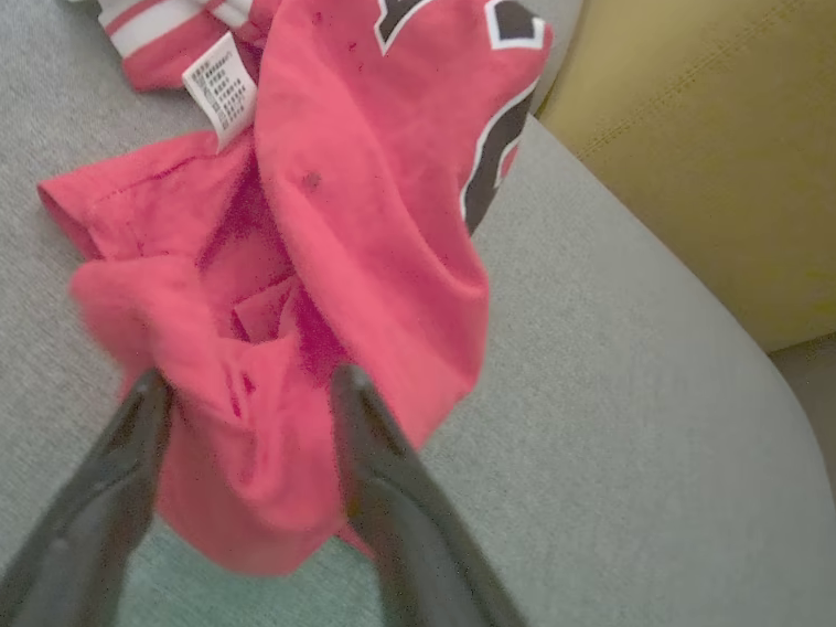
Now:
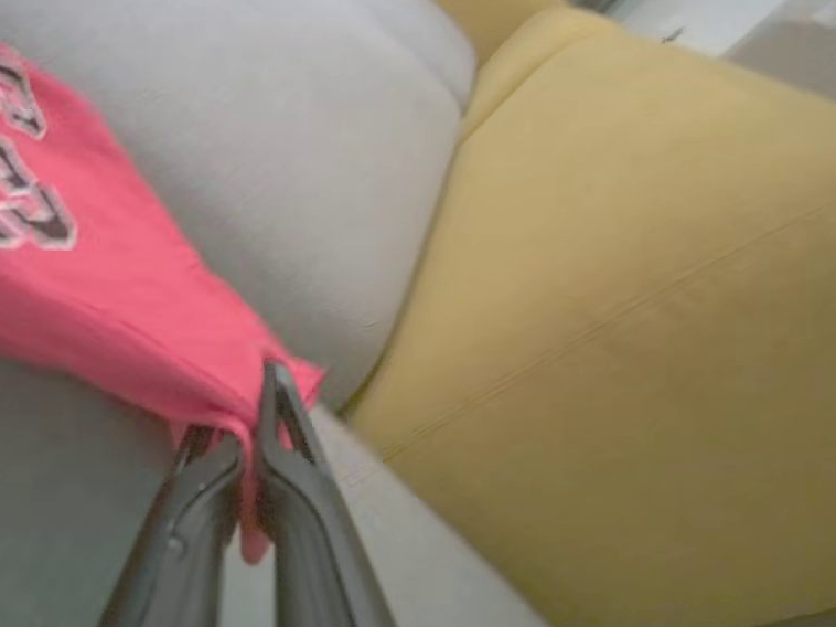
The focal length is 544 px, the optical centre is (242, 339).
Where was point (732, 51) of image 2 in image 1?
out of view
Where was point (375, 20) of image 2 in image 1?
out of view
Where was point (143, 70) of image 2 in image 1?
out of view
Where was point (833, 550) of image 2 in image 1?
out of view
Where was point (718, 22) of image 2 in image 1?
out of view
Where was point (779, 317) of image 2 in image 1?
out of view
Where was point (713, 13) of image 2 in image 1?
out of view
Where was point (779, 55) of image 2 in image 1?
out of view
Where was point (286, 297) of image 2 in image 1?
hidden
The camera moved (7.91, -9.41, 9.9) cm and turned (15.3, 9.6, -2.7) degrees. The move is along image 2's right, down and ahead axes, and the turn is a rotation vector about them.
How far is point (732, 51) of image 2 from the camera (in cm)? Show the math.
Same point in image 1: out of view, so can't triangulate
Depth by eye ≈ 120.0 cm
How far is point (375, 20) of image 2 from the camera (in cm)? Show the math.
Same point in image 1: out of view, so can't triangulate
Depth by eye ≈ 118.4 cm
